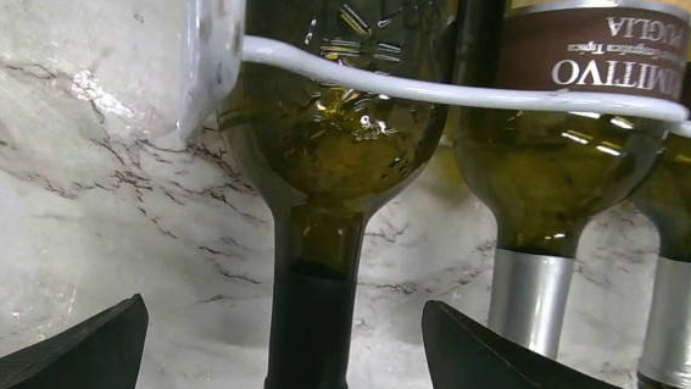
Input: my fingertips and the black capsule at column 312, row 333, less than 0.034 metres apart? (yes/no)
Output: Yes.
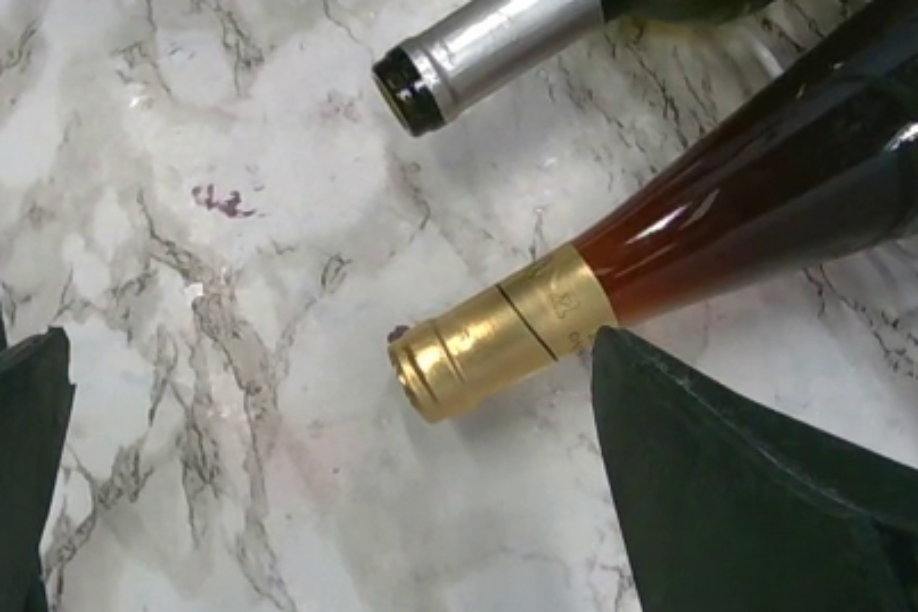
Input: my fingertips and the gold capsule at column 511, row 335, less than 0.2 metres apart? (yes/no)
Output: Yes.
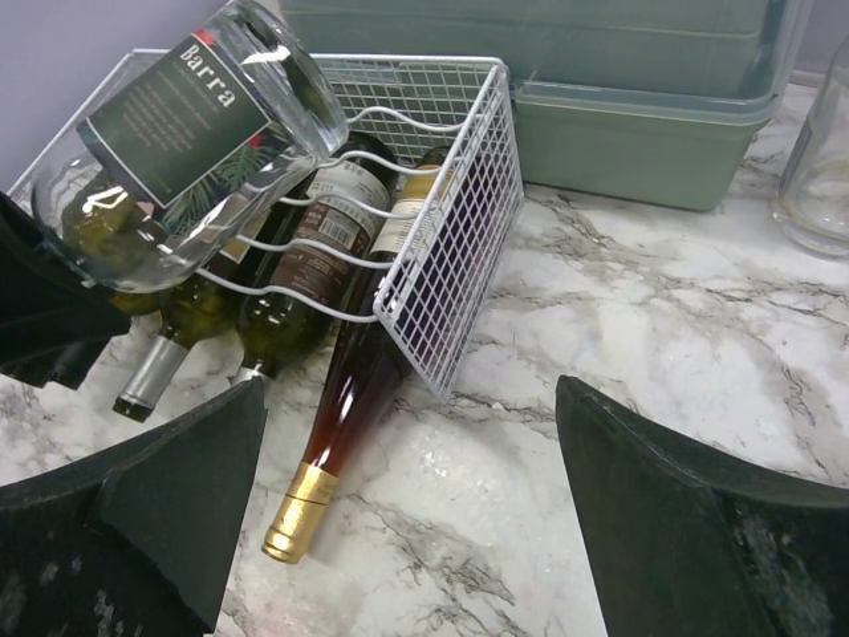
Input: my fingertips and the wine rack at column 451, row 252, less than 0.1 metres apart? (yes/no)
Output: No.
